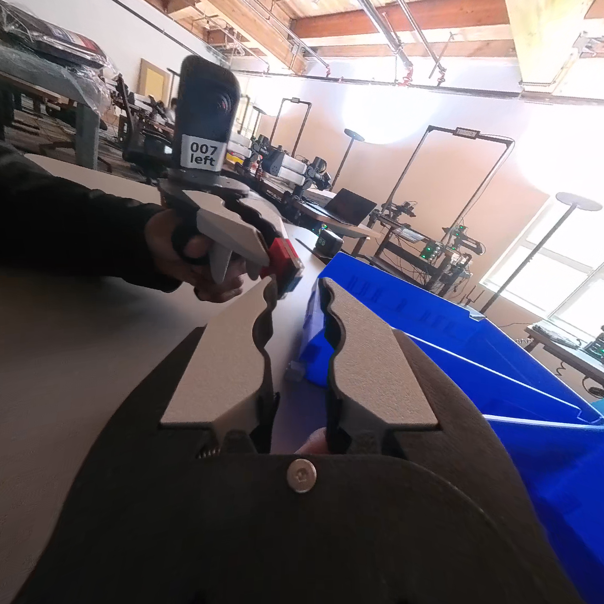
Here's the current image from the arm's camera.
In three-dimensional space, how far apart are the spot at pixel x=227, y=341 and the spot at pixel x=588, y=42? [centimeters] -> I get 450.7 centimeters.
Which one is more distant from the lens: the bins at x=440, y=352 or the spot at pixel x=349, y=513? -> The bins at x=440, y=352.
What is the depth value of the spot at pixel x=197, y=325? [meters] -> Depth: 0.278 meters.
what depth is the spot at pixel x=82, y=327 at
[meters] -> It's 0.219 meters away.
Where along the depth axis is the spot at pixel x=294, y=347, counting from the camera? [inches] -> That's 12.5 inches.
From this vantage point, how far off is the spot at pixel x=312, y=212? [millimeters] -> About 1438 millimeters from the camera.
